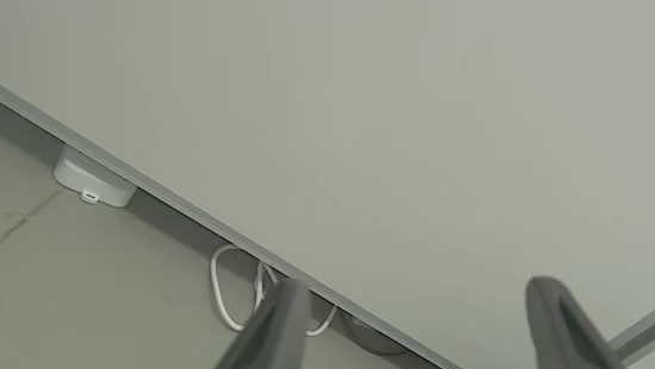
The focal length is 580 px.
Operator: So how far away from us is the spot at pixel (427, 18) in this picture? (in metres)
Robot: 0.635m.
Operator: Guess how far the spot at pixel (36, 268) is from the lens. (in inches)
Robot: 27.4in.
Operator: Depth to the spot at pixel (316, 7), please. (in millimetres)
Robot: 650mm.
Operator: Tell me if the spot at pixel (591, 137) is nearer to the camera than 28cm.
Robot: No.
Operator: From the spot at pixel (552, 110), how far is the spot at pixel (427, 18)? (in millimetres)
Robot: 180mm.
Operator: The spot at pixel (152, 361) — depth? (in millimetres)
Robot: 687mm.
